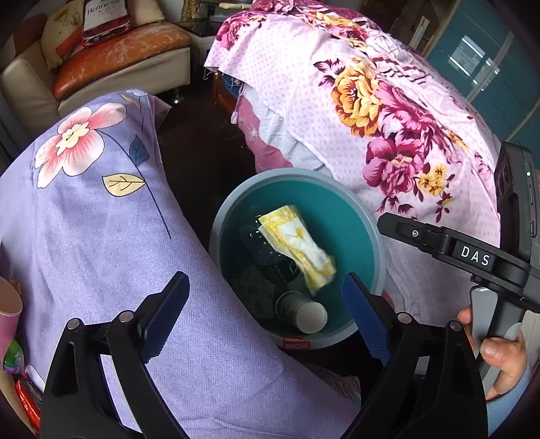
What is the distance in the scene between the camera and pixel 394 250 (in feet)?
1.083

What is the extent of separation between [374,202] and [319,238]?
121 mm

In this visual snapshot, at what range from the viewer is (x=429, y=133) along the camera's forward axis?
214 mm

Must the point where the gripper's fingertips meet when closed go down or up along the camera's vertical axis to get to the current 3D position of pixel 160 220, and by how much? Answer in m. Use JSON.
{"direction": "up", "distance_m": 0.035}

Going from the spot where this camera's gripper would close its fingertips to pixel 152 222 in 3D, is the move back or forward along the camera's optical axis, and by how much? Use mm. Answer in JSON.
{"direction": "forward", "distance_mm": 31}

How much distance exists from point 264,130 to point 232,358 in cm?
45.7

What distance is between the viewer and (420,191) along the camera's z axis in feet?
0.797

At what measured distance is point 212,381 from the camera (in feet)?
0.394

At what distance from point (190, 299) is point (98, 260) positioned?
93 mm

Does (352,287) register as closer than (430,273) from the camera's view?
Yes

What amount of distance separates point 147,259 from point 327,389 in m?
0.210

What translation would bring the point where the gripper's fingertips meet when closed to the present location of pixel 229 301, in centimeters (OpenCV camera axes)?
(-2.7, 3.0, 2.3)

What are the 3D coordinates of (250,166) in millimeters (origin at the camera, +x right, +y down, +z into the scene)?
(-57, -223, 845)

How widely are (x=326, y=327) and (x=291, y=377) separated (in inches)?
4.74

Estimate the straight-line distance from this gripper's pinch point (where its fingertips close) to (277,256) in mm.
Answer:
182

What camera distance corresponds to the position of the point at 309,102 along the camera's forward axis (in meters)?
0.327

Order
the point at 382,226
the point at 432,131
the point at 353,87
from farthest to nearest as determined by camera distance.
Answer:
1. the point at 353,87
2. the point at 432,131
3. the point at 382,226

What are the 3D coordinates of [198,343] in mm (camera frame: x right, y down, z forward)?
(-50, 94, 132)

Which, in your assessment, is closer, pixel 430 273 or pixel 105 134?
pixel 105 134

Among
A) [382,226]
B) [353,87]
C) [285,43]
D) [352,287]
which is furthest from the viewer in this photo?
[285,43]

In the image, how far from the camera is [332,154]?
357mm

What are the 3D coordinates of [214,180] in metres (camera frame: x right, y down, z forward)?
(-0.199, -0.159, 0.805)

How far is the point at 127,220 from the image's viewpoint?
0.516 feet

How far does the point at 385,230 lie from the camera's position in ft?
0.496

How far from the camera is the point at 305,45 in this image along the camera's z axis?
0.919ft

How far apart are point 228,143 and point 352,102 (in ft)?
2.303
